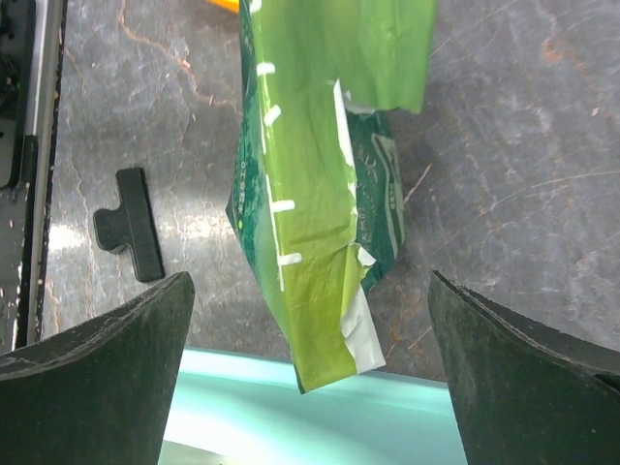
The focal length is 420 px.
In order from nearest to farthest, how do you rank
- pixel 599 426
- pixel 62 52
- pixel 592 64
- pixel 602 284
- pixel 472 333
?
pixel 599 426
pixel 472 333
pixel 602 284
pixel 592 64
pixel 62 52

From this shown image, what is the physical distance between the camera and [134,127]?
37.7cm

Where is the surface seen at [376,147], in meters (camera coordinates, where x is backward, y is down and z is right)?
(-0.215, -0.044, 0.034)

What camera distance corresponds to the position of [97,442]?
0.276ft

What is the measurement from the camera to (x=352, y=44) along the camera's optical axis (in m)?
0.174

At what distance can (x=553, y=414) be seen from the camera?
0.071 m

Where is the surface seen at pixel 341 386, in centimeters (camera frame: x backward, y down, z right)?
(-21.8, 8.0, 1.7)

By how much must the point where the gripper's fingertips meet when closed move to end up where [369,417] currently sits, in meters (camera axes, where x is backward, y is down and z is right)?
(-0.051, 0.071, 0.029)

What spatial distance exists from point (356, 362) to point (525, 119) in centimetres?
27.3

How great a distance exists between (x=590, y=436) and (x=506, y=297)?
0.266 metres

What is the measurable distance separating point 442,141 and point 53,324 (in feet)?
1.176

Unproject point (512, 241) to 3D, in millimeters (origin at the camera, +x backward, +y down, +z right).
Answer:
(-313, 7, 154)

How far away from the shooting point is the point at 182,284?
13.9cm

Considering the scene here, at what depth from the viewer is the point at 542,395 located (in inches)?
2.95

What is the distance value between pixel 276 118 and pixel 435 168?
0.219 metres

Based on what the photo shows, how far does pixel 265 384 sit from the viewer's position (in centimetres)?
22.3

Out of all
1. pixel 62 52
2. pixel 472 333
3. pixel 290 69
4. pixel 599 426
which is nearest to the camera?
pixel 599 426

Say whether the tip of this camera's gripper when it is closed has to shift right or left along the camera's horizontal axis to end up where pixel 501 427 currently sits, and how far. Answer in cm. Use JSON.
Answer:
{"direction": "right", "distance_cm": 4.3}

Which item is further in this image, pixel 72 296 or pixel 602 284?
pixel 72 296

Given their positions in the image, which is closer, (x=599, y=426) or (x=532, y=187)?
(x=599, y=426)

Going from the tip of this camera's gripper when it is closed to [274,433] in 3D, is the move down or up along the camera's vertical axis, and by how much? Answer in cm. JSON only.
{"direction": "down", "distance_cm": 7.4}

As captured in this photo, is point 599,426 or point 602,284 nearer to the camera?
point 599,426

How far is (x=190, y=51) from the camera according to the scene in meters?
0.382

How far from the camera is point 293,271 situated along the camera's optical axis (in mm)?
144

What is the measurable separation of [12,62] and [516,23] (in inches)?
17.89

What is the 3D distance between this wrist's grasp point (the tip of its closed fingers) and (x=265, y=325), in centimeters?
19.1

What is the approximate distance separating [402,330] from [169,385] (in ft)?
0.723
